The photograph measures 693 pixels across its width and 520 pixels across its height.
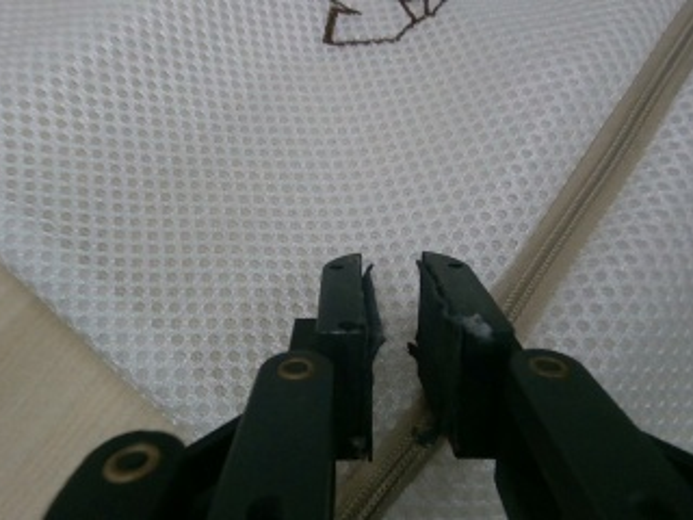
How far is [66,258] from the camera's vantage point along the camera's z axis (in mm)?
110

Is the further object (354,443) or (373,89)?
(373,89)

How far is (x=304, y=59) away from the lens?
0.15 m

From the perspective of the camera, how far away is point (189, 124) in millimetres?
138

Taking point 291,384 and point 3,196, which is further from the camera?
point 3,196

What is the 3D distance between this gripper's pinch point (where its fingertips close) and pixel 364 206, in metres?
0.03

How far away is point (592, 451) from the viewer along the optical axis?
0.05 metres

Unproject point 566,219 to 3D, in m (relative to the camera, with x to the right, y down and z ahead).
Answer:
(0.055, -0.010, 0.115)

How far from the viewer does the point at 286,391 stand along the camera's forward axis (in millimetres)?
64

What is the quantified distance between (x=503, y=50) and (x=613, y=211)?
0.07 m

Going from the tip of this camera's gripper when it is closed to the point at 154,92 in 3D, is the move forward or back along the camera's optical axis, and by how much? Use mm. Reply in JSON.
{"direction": "forward", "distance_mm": 24}

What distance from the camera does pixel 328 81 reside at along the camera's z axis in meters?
0.15

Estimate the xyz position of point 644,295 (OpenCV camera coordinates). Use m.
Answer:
(0.067, 0.008, 0.103)

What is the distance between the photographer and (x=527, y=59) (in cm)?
14.9

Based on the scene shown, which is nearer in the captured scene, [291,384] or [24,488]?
[291,384]

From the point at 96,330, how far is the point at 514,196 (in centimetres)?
10.5

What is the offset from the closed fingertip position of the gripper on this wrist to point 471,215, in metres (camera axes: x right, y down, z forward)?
(0.021, -0.019, 0.009)

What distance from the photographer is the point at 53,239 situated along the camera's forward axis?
0.11m

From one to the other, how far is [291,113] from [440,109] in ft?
0.15

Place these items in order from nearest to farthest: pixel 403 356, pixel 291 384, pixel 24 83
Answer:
pixel 291 384 → pixel 403 356 → pixel 24 83

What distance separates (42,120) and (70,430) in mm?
81

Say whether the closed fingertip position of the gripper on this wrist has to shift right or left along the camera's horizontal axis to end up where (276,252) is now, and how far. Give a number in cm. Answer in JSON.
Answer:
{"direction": "left", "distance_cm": 3.0}

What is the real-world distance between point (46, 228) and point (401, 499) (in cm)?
10.1

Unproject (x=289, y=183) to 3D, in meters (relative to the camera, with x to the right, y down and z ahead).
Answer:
(-0.016, -0.022, 0.135)

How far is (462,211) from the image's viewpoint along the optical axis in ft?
0.41

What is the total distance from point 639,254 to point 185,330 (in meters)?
0.11

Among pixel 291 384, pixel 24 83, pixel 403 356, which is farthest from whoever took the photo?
pixel 24 83
